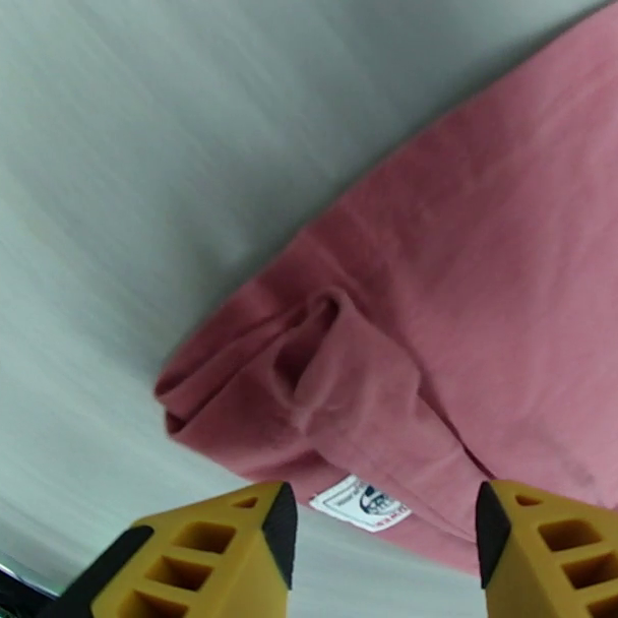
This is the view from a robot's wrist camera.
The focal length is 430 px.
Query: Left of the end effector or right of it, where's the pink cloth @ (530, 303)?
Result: Right.
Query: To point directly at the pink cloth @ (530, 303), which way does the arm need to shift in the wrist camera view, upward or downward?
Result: Up.
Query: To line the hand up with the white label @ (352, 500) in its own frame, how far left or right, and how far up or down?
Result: Left: 0.010 meters, down: 0.045 meters.
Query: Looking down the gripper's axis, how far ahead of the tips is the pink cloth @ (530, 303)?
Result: Around 0.060 meters.
